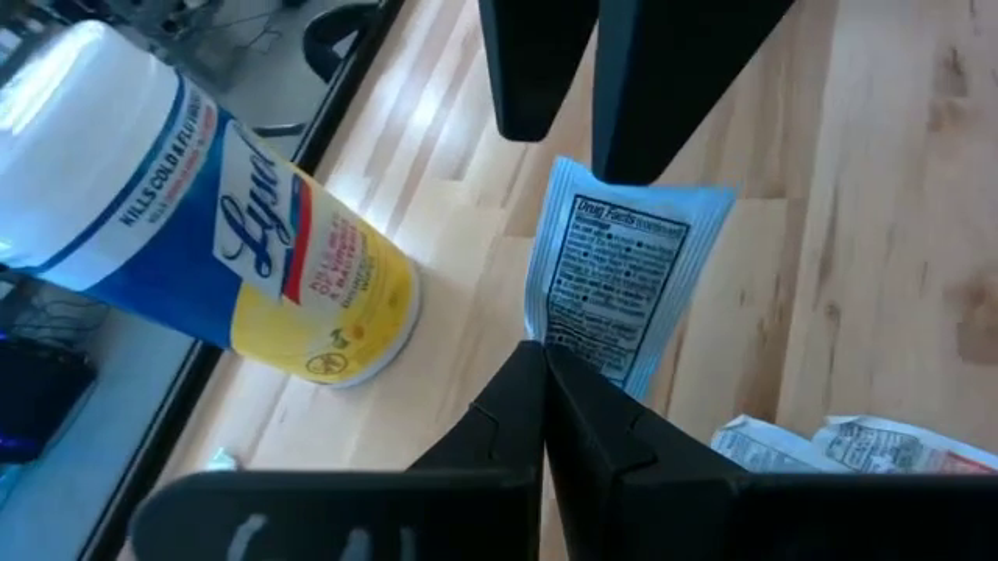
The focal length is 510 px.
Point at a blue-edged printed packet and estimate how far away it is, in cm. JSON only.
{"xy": [621, 281], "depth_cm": 10.3}
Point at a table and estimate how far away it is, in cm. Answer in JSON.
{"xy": [874, 234], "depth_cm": 22.6}
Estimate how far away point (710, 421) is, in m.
0.224
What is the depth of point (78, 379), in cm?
234.5
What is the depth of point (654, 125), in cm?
7.9
